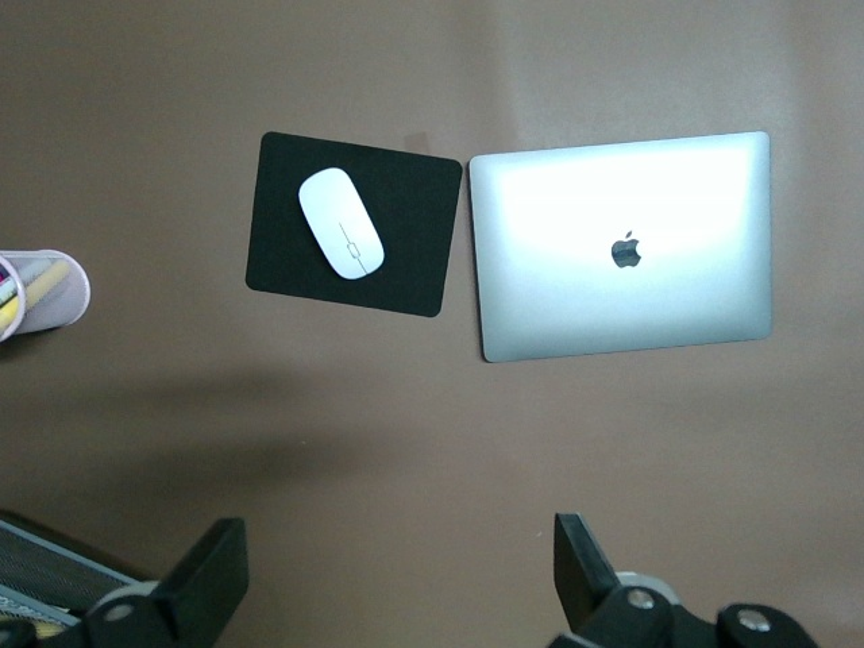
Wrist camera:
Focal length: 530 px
Operator: Looking at the silver-grey laptop, how wide is it?
a. 0.032 m
b. 0.112 m
c. 0.207 m
d. 0.060 m
Robot: c
Operator: Along the viewing direction, how far away is the silver-grey laptop?
a. 1.110 m
b. 0.255 m
c. 0.532 m
Robot: c
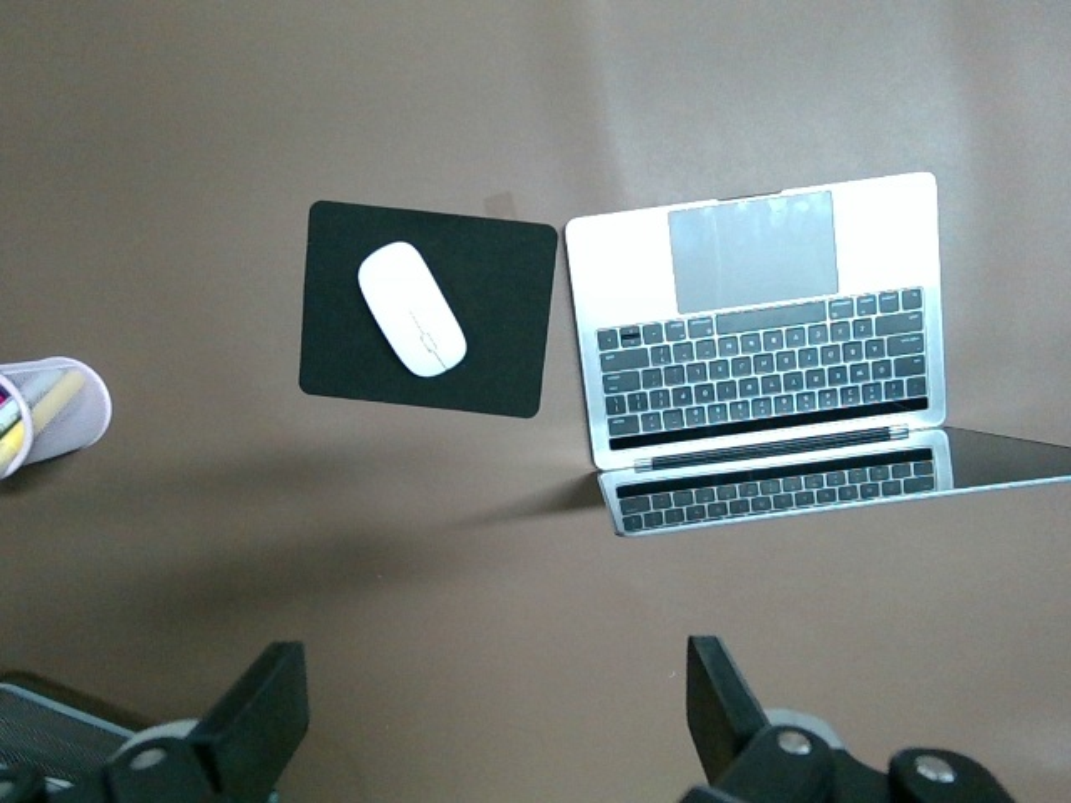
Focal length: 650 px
Operator: Looking at the trackpad, how wide is it?
a. 0.082 m
b. 0.129 m
Robot: a
Operator: Along the viewing direction, how far away is the trackpad?
a. 0.290 m
b. 0.528 m
Robot: b
